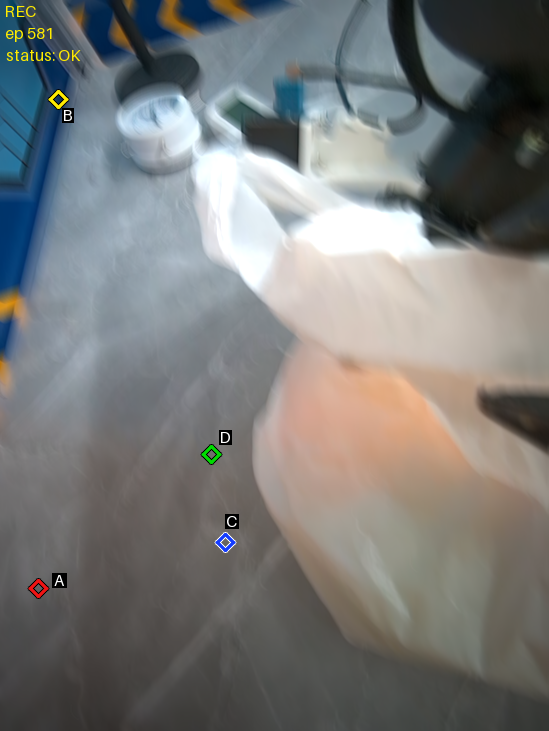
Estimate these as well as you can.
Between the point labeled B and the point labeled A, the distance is 663 mm.
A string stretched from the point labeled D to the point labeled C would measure 62 mm.
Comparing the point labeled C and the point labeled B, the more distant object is the point labeled B.
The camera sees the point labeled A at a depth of 318 mm.
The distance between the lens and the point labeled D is 319 mm.
